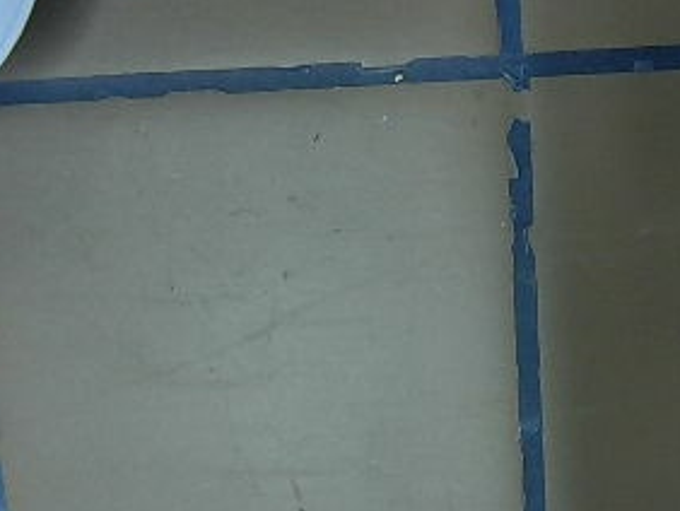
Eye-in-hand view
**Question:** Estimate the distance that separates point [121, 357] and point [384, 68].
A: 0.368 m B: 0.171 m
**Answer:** B

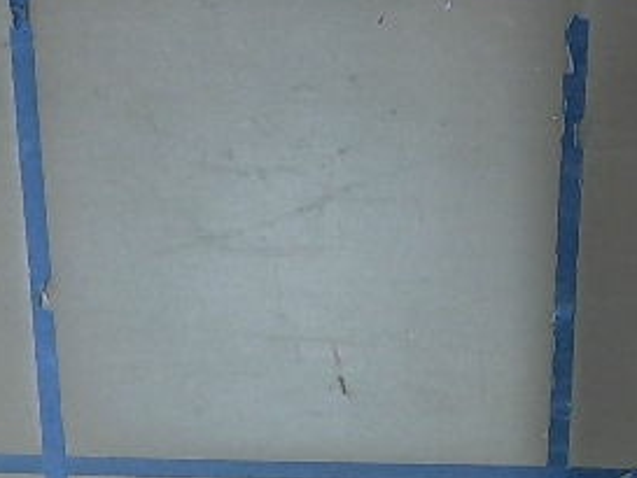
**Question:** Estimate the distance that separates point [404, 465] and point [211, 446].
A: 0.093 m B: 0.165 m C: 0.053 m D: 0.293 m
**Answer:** A

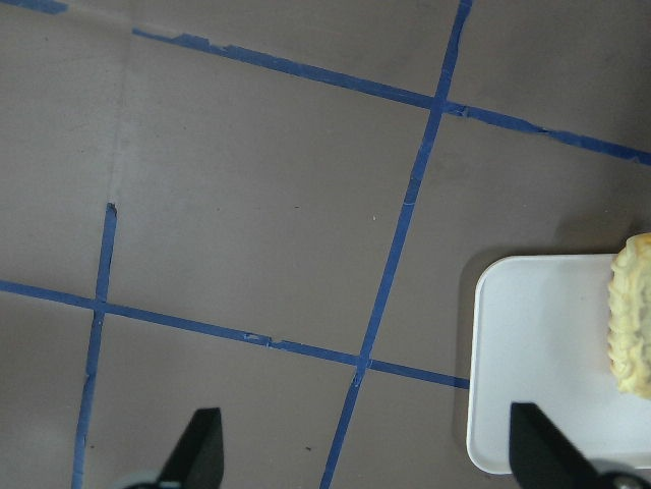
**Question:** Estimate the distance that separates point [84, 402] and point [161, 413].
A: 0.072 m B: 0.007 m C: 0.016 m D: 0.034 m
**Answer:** A

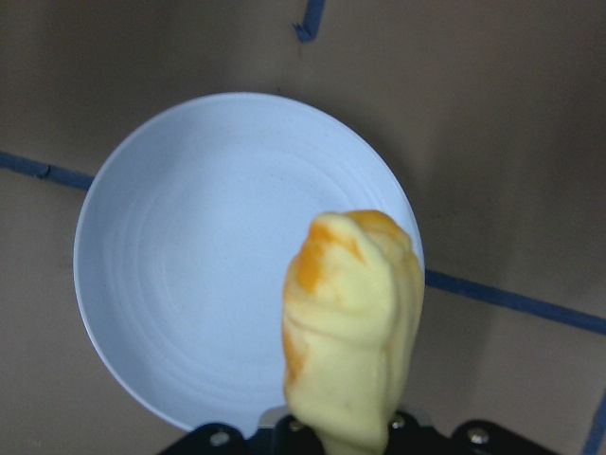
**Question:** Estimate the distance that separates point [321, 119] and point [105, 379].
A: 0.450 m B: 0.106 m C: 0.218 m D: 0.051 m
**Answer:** C

